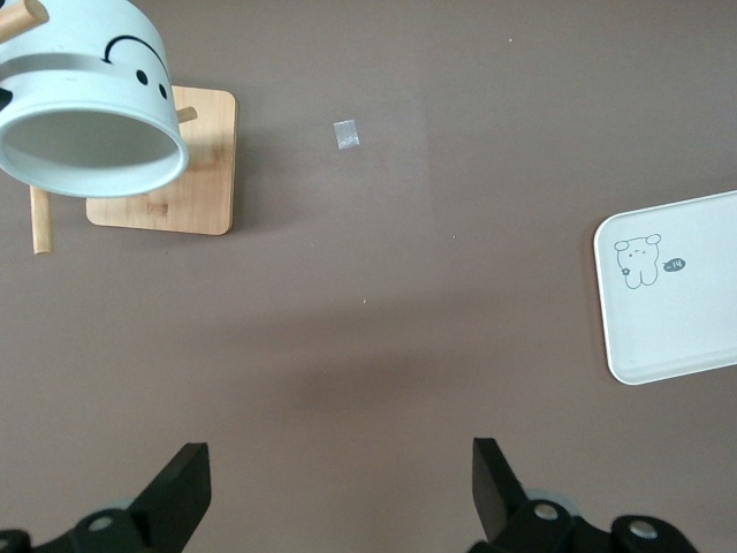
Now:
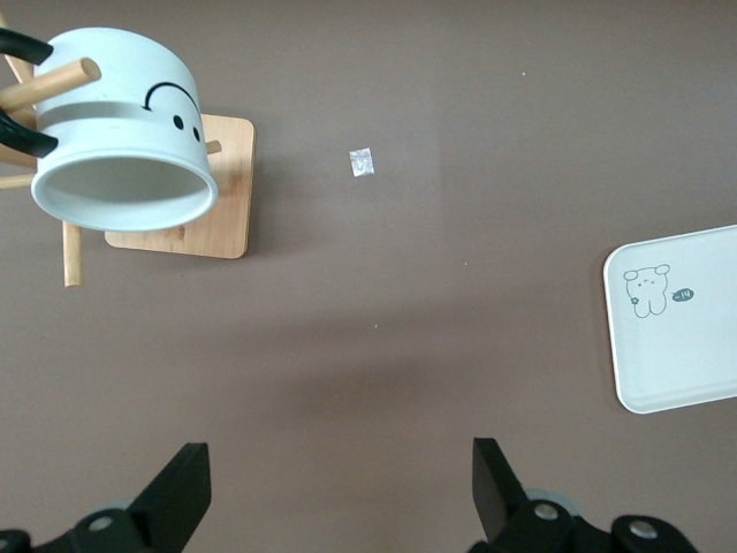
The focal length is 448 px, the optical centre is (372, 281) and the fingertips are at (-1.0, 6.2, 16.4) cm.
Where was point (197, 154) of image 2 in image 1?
[163, 111]
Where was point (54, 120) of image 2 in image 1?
[9, 73]
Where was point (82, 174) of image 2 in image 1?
[41, 131]
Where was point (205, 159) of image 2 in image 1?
[172, 117]
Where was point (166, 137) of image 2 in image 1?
[128, 91]
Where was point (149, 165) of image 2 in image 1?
[111, 121]
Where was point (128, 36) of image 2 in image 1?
out of view
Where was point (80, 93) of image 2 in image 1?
[33, 44]
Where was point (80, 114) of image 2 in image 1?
[35, 66]
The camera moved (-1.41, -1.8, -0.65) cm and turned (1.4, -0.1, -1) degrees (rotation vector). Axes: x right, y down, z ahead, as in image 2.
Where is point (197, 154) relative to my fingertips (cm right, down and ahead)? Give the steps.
Same point in image 1: (163, 111)
Lens distortion: small
Corrected for the turn = (163, 111) rotated by (-1.4, 0.1, 1) degrees = (169, 120)
Disparity in y = 120 - 154 = -34 px
Pixels from centre = 120 - 281 = -161 px
Depth = (focal length * move down - pixels from centre * move ahead) / disparity = (448 * (-1.8) - (-161) * (-0.65)) / (-34) = (-806.4 - 104.65) / (-34) = -911.05 / (-34) = 26.8 cm
Right of the camera: about -10.6 cm
Down from the camera: about -7.7 cm
Offset = (right, down, depth) - fingertips = (-10.6, -7.7, 26.8) - (-1.0, 6.2, 16.4) = (-9.6, -13.9, 10.4) cm
Between the fingers? no
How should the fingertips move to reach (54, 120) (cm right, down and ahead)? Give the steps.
Same point in image 1: (9, 73)
Lens distortion: small
Corrected for the turn = (9, 73) rotated by (-1.4, 0.1, 1) degrees = (18, 80)
Disparity in y = 80 - 120 = -40 px
Pixels from centre = 80 - 281 = -201 px
Depth = (focal length * move down - pixels from centre * move ahead) / disparity = (448 * (-1.8) - (-201) * (-0.65)) / (-40) = (-806.4 - 130.65) / (-40) = -937.05 / (-40) = 23.4 cm
Right of the camera: about -16.8 cm
Down from the camera: about -8.5 cm
Offset = (right, down, depth) - fingertips = (-16.8, -8.5, 23.4) - (-1.0, 6.2, 16.4) = (-15.8, -14.7, 7.0) cm
Between the fingers? no
